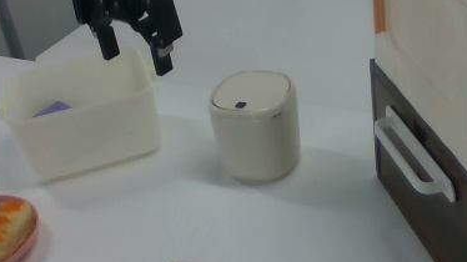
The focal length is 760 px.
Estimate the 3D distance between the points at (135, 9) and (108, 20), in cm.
8.6
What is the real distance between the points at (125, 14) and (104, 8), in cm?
3.7
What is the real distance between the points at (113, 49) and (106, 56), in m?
0.01
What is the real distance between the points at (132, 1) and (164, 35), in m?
0.05
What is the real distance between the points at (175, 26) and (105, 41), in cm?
12.1
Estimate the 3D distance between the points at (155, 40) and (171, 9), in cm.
4.0
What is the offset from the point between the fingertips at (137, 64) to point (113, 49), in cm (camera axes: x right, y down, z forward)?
-3.4, -2.0, 2.1
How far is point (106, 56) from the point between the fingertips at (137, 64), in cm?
4.5
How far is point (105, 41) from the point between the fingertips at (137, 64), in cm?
5.0
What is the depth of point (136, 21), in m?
0.83
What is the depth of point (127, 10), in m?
0.83
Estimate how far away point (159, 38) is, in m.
0.83
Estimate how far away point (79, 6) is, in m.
0.89
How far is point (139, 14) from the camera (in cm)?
84.3
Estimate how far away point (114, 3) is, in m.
0.83
